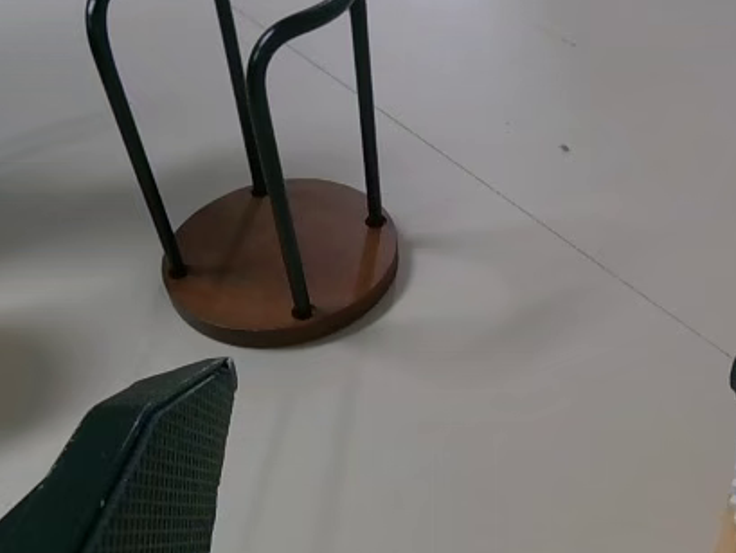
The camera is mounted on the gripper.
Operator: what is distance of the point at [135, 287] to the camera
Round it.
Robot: 13 in.
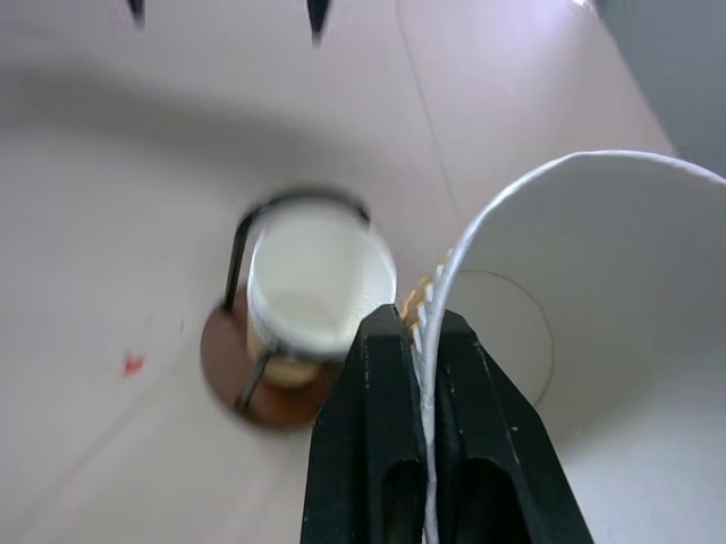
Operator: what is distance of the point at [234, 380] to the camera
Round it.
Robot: 11 in.
